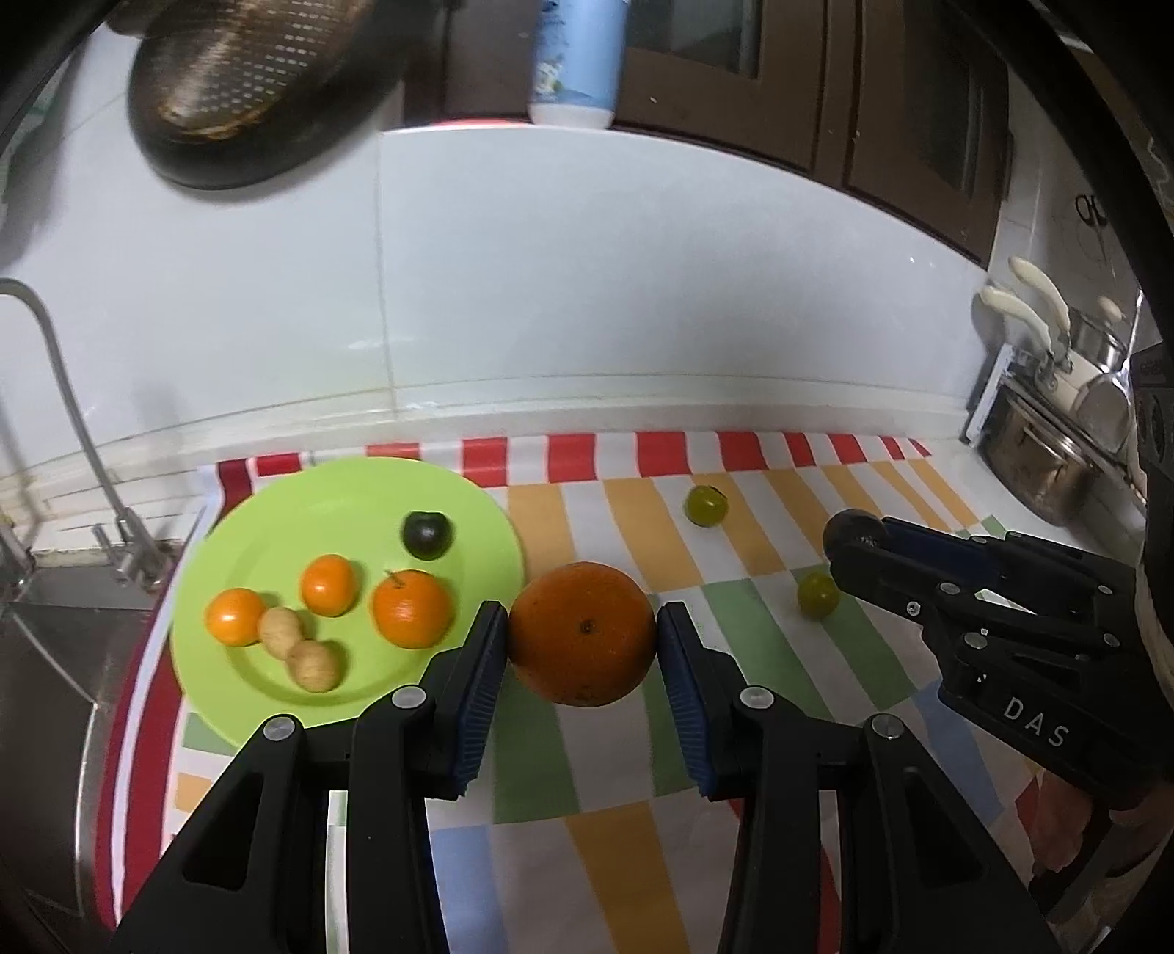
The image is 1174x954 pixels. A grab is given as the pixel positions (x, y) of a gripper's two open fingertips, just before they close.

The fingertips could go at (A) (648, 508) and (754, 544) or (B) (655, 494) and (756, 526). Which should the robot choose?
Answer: B

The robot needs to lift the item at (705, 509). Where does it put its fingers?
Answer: [[677, 487], [733, 542]]

